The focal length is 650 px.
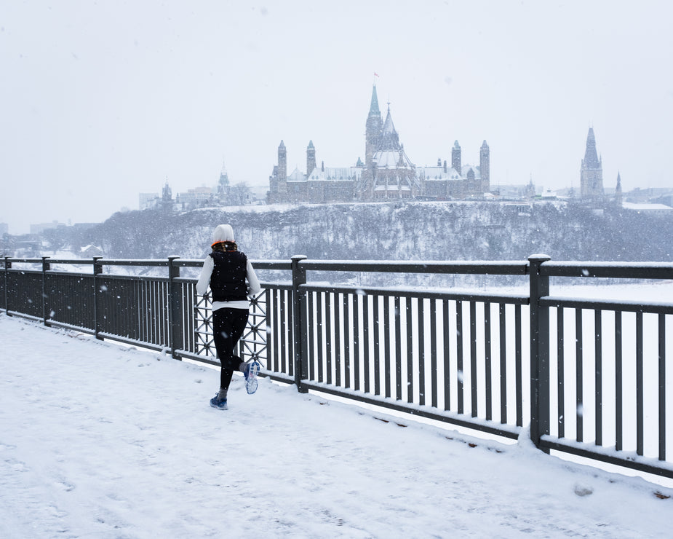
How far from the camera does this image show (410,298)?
5.25 metres

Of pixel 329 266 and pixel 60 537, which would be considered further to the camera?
pixel 329 266

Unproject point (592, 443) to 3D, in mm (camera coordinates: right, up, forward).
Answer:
(1657, -1128, 4184)

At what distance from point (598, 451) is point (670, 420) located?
0.53 m

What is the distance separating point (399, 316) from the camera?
541cm

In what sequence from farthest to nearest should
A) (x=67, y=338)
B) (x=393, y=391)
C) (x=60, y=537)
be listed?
(x=67, y=338), (x=393, y=391), (x=60, y=537)

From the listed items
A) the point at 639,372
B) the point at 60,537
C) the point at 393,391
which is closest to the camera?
the point at 60,537

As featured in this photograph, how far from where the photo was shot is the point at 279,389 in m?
6.64

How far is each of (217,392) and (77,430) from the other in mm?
1533

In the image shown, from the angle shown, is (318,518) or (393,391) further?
(393,391)

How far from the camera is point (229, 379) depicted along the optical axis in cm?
611

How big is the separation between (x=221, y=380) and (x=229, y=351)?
11.0 inches

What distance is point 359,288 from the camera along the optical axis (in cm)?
573

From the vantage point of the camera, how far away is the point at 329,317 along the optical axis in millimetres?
6023

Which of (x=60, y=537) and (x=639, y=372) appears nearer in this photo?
(x=60, y=537)

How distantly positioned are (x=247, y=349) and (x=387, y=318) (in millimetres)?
2279

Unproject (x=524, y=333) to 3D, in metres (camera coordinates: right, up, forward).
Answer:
(1.44, -0.49, 4.95)

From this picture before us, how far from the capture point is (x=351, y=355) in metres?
7.44

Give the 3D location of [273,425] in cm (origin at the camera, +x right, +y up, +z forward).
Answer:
(-53, -131, 546)

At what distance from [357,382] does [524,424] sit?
61.3 inches

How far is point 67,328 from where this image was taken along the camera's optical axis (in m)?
11.5

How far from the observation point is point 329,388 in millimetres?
6086

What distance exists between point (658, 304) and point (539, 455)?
1.33 meters
